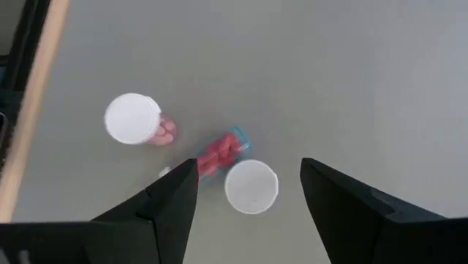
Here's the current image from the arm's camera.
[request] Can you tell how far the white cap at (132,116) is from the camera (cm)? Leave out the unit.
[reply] 11.9
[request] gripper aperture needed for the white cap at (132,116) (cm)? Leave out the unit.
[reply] 2.7
